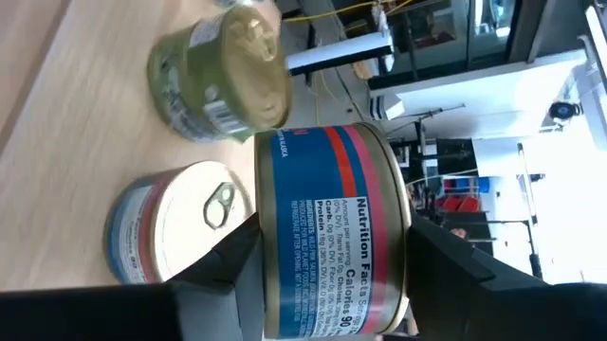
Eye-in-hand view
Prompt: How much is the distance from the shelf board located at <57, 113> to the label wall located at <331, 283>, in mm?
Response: About 163 millimeters.

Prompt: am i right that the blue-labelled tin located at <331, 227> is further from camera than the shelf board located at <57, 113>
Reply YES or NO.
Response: NO.

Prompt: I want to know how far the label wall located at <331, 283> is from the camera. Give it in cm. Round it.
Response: About 9 centimeters.

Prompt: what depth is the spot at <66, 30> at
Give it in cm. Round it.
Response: About 16 centimeters.

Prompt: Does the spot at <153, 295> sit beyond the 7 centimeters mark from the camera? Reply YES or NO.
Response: NO.

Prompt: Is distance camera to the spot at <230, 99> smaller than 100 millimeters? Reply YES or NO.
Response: NO.

